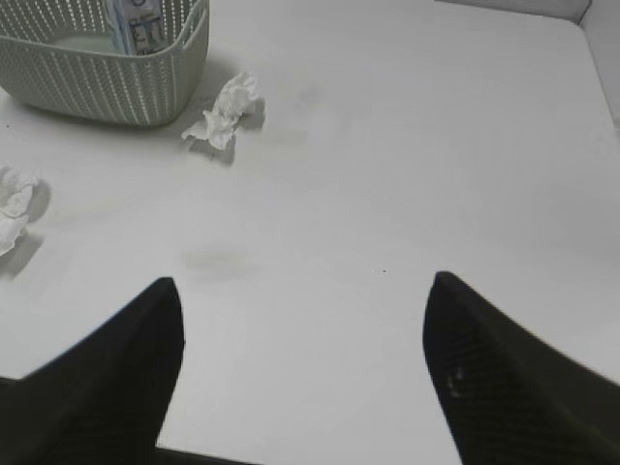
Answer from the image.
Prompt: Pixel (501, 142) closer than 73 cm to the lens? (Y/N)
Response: Y

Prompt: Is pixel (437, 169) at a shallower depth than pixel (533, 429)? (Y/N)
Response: N

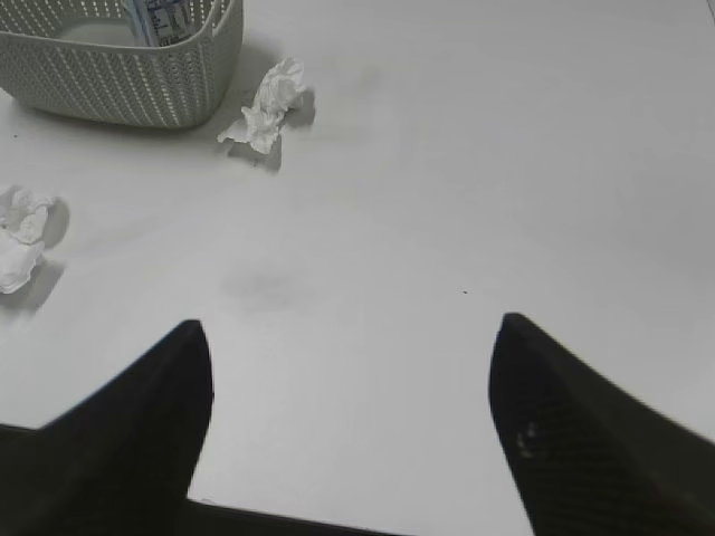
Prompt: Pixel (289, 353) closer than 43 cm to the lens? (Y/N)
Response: Y

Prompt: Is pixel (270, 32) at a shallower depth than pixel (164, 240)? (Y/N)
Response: N

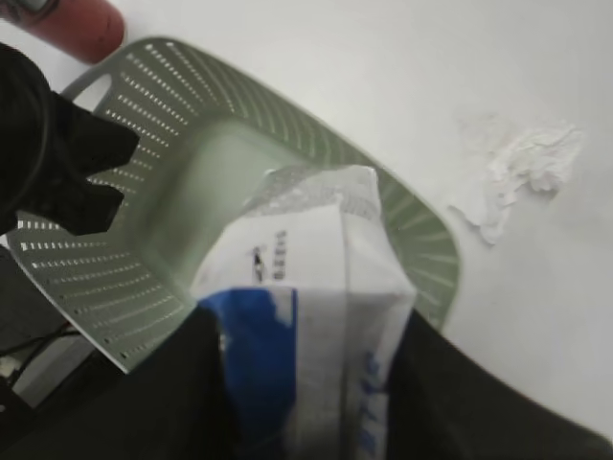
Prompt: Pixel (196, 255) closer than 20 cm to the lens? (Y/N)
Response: N

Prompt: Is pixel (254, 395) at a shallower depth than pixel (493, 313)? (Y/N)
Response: Y

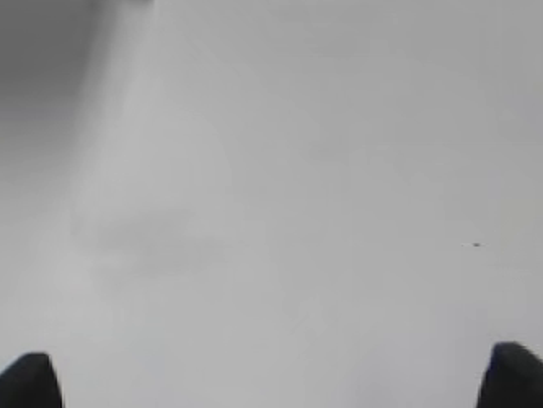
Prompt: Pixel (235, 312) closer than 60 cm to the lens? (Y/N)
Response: Y

